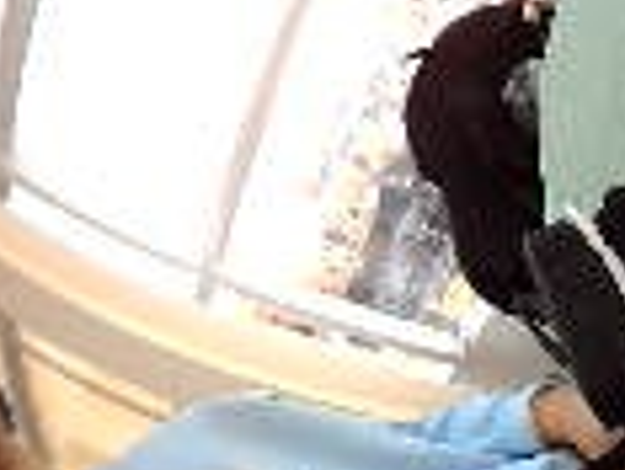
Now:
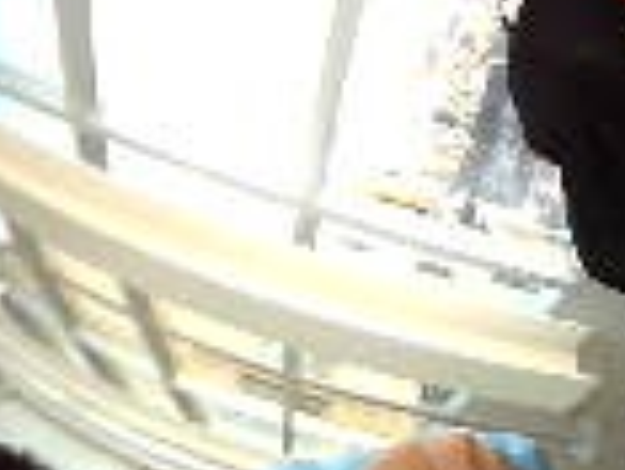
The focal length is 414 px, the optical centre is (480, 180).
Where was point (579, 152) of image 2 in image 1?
[457, 175]
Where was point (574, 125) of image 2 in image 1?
[453, 155]
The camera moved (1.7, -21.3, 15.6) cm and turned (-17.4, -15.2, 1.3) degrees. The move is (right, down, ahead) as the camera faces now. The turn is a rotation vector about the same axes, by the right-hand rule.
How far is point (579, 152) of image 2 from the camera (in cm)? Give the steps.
Same point in image 1: (457, 175)
Lens distortion: small
With the camera's turn undone = (457, 175) rotated by (17.4, 15.2, -1.3) degrees = (569, 42)
Parallax in y = 42 - 152 = -110 px
Pixels from centre = 42 - 180 = -138 px
Depth = (focal length * move down - pixels from centre * move ahead) / parallax = (414 * (-21.3) - (-138) * 15.6) / (-110) = (-8818.2 - (-2152.8)) / (-110) = -6665.4 / (-110) = 60.6 cm
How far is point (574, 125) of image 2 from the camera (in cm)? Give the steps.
Same point in image 1: (453, 155)
Lens distortion: small
With the camera's turn undone = (453, 155) rotated by (17.4, 15.2, -1.3) degrees = (565, 19)
Parallax in y = 19 - 125 = -106 px
Pixels from centre = 19 - 180 = -161 px
Depth = (focal length * move down - pixels from centre * move ahead) / parallax = (414 * (-21.3) - (-161) * 15.6) / (-106) = (-8818.2 - (-2511.6)) / (-106) = -6306.6 / (-106) = 59.5 cm
